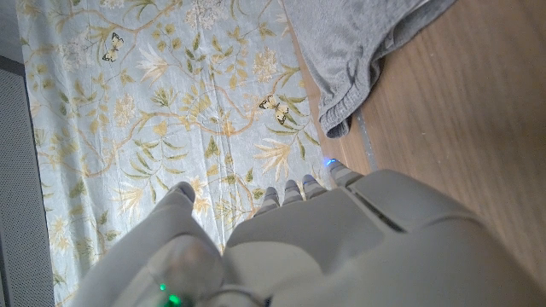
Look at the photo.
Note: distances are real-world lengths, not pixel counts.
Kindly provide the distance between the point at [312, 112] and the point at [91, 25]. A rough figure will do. 72 cm
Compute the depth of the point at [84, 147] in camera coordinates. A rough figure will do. 56 cm
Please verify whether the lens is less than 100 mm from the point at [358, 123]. No
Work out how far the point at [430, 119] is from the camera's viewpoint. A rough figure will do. 14 cm
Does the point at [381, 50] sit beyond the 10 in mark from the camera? No
